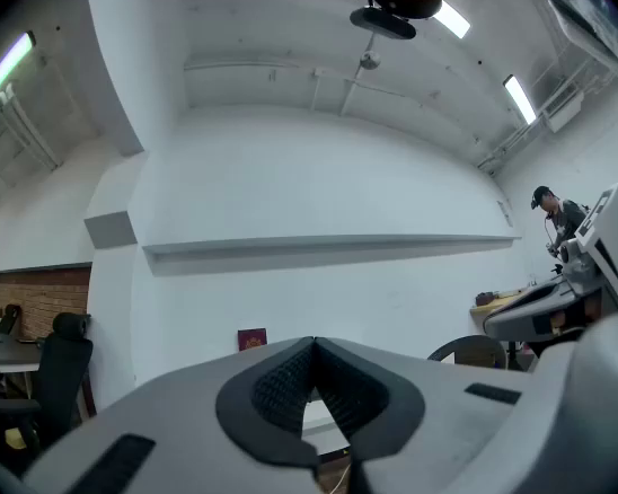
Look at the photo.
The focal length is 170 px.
1. What's the straight distance from the spot at pixel [432, 158] over to the spot at pixel [361, 126] (feet)? Digits only.
3.7
2. distance camera the spot at pixel [432, 158]
[feet] Digits only.
6.3
3. Between the spot at pixel [385, 244] and the spot at pixel [217, 176], which is at greater depth?
spot at pixel [385, 244]
